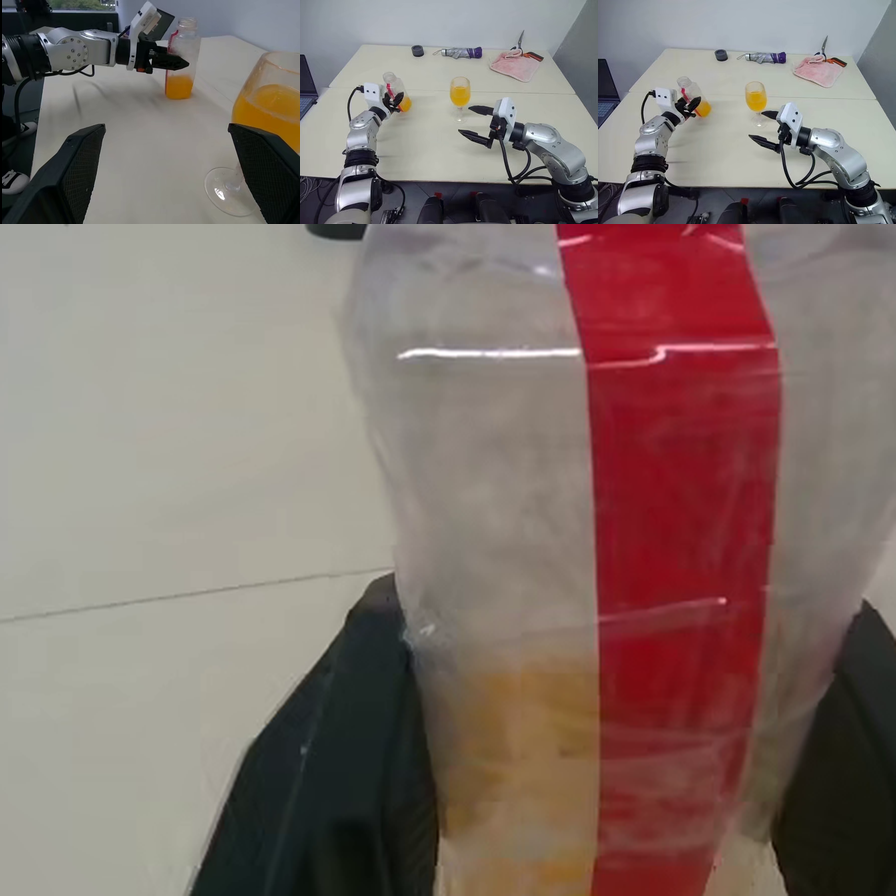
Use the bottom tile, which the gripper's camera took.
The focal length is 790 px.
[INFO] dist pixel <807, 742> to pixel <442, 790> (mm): 33
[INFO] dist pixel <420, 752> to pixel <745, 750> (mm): 27
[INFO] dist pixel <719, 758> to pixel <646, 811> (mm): 8
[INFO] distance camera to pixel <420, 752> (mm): 70
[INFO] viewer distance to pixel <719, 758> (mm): 65
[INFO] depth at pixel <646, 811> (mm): 68
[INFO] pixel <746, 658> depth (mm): 62
